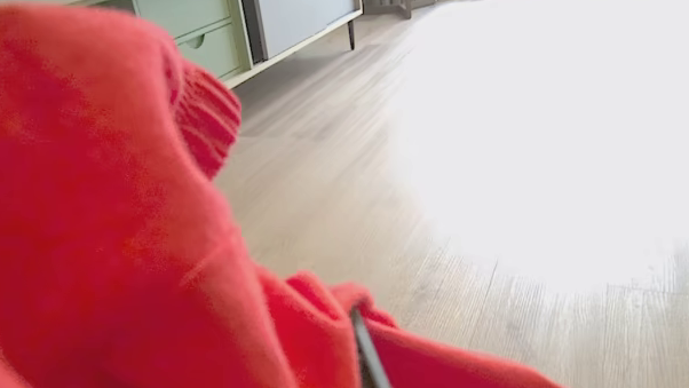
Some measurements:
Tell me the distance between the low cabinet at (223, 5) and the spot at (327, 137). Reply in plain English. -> Looks like 1.7 feet.
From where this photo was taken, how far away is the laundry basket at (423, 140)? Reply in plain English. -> I don't see the laundry basket anywhere in the frame.
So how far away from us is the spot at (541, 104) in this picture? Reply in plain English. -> Maybe 5.7 feet.
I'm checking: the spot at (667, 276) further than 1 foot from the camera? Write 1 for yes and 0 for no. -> 1
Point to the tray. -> The camera can't see the tray from here.
